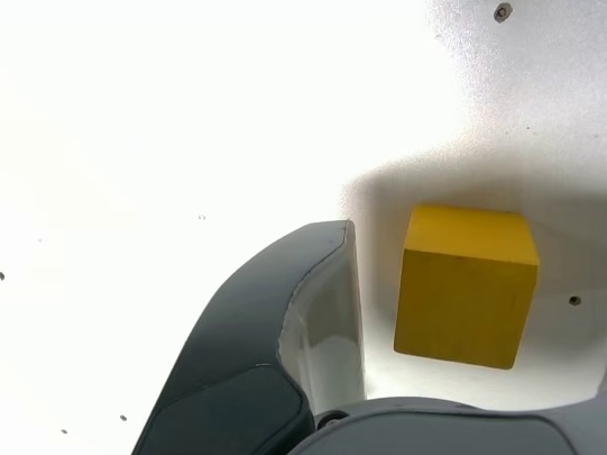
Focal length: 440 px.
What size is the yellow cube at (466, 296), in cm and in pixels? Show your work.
True size ≈ 5.3 cm
Edges: (458, 360), (477, 210)
Apparent size = sqrt((477 - 458)^2 + (360 - 210)^2) = 151 px
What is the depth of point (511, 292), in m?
0.131
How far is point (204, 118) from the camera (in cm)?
16.7
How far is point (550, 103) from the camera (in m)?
0.140
